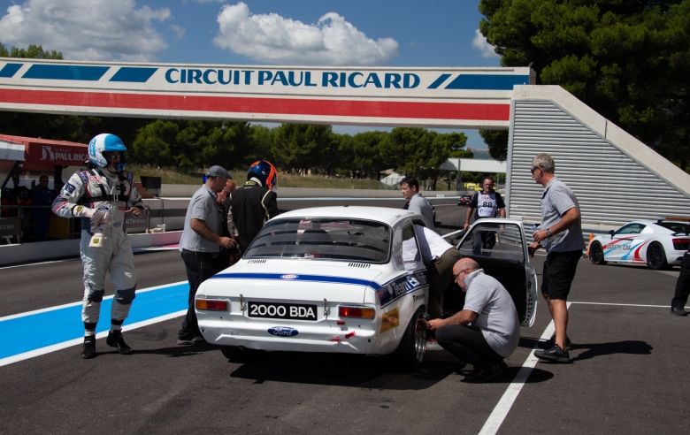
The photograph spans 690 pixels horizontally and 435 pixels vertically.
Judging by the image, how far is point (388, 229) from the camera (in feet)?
19.5

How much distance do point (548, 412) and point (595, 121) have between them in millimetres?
19090

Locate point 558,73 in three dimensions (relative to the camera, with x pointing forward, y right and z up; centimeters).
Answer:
(2938, 966, 650)

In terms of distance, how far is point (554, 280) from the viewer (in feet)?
20.8

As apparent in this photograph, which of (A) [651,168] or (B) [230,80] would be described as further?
(B) [230,80]

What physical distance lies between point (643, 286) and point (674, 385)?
752 centimetres

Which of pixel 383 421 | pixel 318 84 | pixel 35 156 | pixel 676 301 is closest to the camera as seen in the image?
pixel 383 421

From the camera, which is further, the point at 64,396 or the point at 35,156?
the point at 35,156

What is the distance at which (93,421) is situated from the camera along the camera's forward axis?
439 cm

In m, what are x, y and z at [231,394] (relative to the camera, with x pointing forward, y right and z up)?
(5.02, -0.88, -1.37)

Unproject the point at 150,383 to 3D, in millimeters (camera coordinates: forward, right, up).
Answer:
(5316, -1589, -1358)

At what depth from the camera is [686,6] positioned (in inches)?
1145

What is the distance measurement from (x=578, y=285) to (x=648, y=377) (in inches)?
266

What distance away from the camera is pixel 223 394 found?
5020 millimetres

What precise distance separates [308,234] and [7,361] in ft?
9.82

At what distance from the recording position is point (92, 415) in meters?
4.50

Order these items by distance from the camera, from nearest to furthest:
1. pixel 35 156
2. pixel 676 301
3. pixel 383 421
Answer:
pixel 383 421, pixel 676 301, pixel 35 156

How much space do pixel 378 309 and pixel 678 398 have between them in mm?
2488

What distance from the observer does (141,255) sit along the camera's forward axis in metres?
15.6

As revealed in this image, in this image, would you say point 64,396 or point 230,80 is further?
point 230,80

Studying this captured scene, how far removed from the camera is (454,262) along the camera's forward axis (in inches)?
255

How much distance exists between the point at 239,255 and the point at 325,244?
2.10 m

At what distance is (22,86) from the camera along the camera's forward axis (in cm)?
2972
